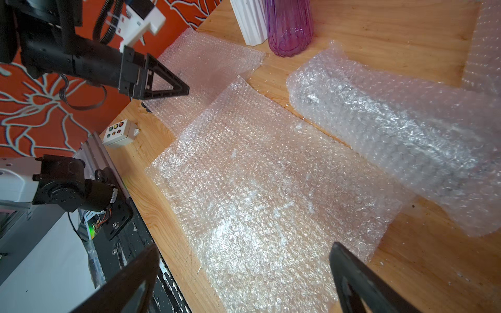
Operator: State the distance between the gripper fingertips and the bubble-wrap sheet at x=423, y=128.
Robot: 215 mm away.
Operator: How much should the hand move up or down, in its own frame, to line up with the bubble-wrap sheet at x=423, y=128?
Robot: Move 28 mm up.
